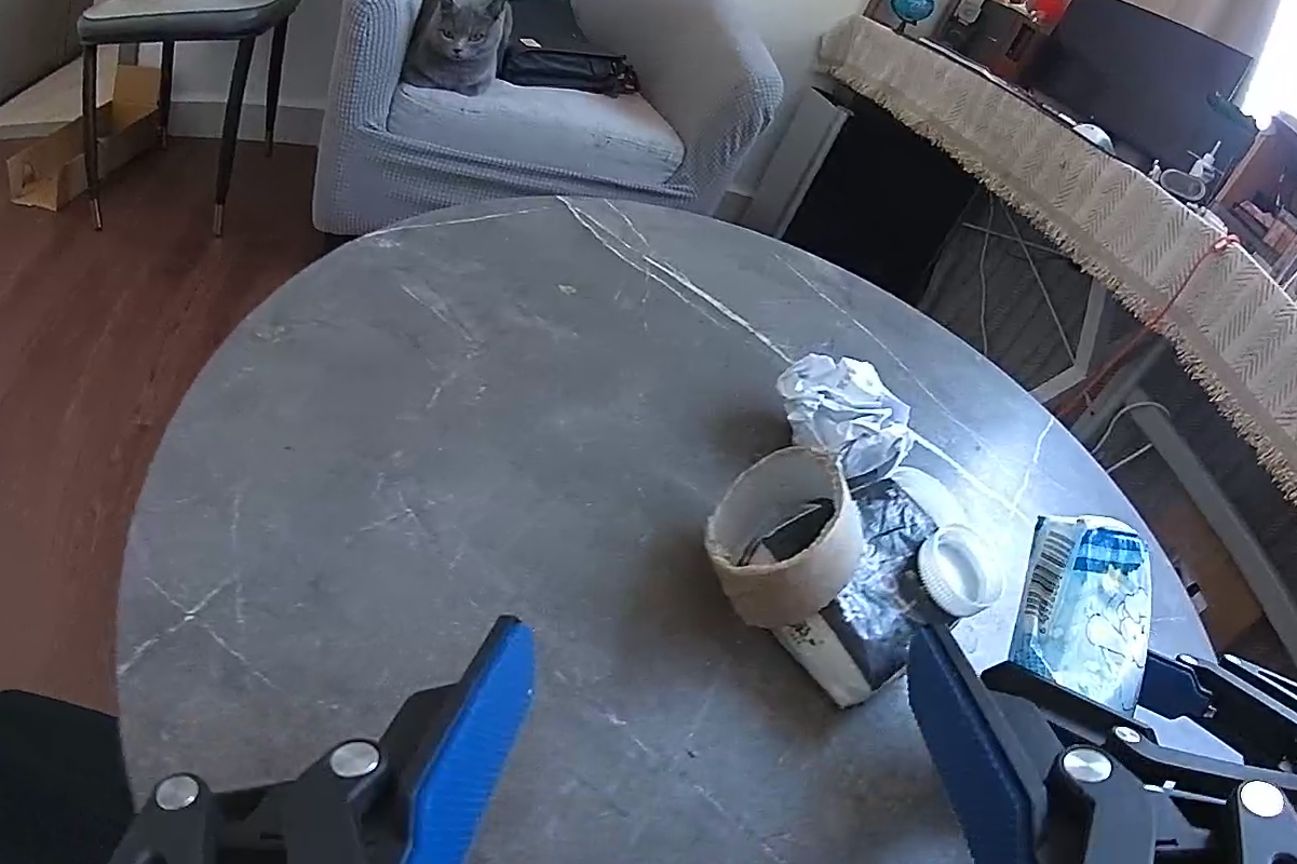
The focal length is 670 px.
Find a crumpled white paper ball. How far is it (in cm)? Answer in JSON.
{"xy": [850, 413], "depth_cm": 24.0}
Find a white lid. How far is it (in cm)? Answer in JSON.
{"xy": [958, 569], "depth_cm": 20.5}
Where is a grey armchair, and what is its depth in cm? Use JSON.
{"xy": [536, 133], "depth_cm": 87.8}
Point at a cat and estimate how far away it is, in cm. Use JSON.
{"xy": [456, 40], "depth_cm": 74.0}
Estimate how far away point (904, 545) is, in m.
0.208
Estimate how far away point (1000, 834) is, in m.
0.069
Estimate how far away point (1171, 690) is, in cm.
17.0
